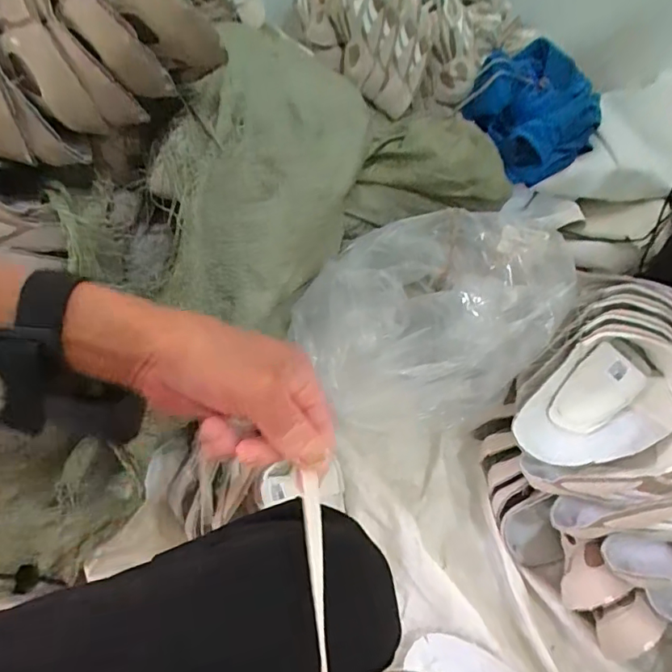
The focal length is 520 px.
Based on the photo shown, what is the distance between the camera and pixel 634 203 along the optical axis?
117.7 cm

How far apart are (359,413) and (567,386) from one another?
28.0 cm

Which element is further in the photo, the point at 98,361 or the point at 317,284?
the point at 317,284

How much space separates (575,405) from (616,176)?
704mm

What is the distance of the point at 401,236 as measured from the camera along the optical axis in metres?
0.867

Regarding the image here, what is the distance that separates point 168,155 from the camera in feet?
1.705

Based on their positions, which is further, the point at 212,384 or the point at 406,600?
the point at 406,600

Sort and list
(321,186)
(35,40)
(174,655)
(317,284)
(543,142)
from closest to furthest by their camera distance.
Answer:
(174,655), (35,40), (321,186), (317,284), (543,142)

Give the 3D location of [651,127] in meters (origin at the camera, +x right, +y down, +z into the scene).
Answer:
(0.695, -0.460, 1.138)

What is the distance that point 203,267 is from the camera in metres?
0.560

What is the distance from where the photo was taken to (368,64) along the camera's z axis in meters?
1.085

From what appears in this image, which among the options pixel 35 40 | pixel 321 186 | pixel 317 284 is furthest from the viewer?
pixel 317 284

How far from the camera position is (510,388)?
72.4cm

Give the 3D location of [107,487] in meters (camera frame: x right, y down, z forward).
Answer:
(-0.273, 0.181, 0.617)

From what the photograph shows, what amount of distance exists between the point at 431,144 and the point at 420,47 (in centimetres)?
28.6

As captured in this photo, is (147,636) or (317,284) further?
(317,284)

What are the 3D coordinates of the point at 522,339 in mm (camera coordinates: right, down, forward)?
(247, 5, 685)

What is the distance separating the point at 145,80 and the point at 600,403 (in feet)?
2.115

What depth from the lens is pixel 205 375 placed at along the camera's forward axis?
238mm

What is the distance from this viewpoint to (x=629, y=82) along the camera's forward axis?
1.394m

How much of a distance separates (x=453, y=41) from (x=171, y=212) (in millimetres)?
898

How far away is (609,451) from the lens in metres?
0.646

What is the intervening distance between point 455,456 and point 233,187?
524 mm
